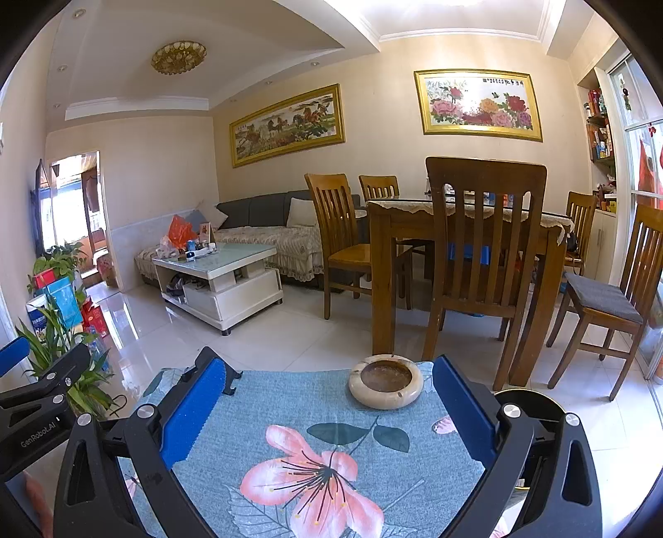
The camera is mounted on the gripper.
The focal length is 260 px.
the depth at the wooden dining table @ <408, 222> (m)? Maybe 0.93 metres.
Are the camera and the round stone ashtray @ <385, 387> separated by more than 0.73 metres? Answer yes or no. No
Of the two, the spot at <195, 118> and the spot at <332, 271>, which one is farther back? Probably the spot at <195, 118>.
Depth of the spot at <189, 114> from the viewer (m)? I'd estimate 2.80 metres.
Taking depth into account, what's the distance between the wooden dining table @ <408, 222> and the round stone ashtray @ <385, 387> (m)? About 0.69 metres.
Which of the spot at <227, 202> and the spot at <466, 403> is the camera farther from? the spot at <227, 202>
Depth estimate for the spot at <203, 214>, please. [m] Its depth is about 3.37 metres.
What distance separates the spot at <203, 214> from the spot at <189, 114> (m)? Somewhere around 1.67 metres.
